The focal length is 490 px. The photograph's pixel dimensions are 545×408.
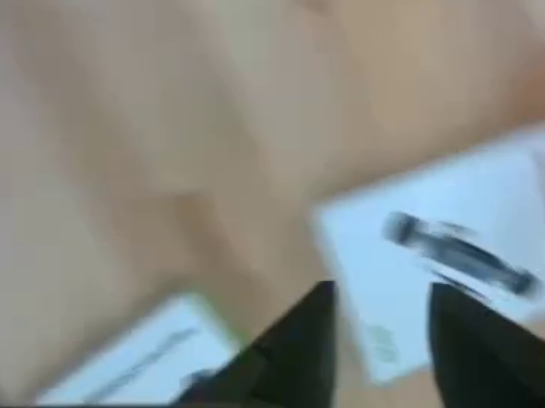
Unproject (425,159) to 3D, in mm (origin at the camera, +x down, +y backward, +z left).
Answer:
(-20, -211, -68)

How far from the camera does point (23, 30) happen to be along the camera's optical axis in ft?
0.62

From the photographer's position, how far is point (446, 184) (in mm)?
213

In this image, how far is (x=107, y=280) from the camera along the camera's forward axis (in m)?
0.21

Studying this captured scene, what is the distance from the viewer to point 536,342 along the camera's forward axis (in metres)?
0.07

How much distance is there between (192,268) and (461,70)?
0.14 meters

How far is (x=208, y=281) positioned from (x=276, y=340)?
13.8cm

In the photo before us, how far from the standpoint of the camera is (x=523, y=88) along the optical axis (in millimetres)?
210

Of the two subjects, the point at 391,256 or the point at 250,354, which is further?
the point at 391,256

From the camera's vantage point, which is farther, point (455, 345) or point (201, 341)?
point (201, 341)

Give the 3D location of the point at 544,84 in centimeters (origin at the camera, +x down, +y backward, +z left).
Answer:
(-5.6, -21.1, -12.5)

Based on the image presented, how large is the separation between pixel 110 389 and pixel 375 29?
186 mm

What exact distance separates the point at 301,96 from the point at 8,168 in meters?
0.11

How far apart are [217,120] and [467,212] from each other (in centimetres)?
11.8

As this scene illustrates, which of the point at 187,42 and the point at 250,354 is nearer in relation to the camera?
the point at 250,354

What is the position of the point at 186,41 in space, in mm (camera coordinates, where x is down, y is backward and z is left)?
(-62, -195, 32)

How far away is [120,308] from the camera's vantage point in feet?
0.69

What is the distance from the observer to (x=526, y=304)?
0.745 ft

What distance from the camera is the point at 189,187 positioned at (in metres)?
0.20

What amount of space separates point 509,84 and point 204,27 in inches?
5.25

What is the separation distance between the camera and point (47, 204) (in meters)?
0.20
